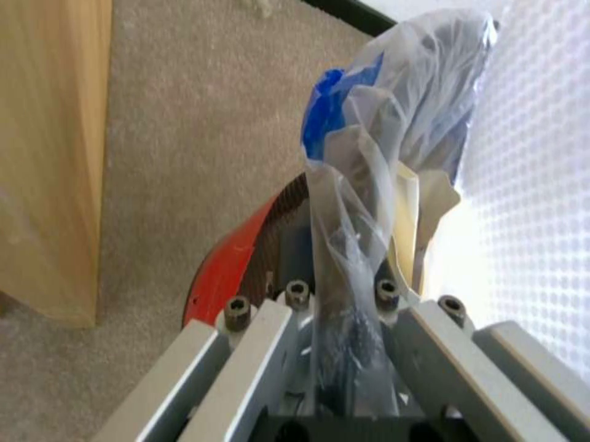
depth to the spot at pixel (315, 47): 0.64 metres
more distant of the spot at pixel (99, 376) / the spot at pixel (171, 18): the spot at pixel (171, 18)
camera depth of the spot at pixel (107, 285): 0.36 metres
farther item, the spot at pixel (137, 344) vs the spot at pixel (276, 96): the spot at pixel (276, 96)
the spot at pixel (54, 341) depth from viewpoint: 0.32 metres
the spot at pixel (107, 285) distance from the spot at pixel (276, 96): 0.36 metres
